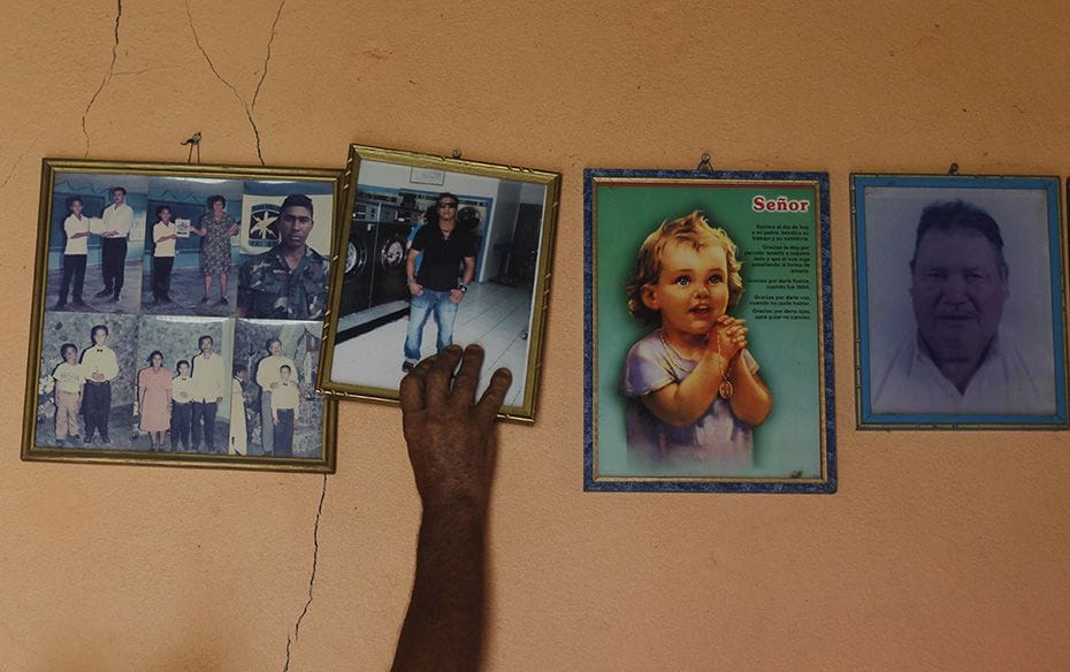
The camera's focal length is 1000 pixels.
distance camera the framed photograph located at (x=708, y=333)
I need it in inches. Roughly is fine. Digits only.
36
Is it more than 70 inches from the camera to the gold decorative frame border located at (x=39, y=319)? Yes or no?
no
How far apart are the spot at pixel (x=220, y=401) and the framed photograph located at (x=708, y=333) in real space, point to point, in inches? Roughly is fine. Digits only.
18
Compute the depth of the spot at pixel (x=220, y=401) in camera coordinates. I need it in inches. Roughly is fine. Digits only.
36
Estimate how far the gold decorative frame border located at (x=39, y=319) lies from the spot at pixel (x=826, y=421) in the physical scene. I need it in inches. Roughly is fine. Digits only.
28
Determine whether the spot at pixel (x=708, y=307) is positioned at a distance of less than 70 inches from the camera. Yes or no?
yes
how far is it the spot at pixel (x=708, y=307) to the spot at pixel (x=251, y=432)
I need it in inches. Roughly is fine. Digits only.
17
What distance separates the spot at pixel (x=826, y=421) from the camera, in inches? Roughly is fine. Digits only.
36
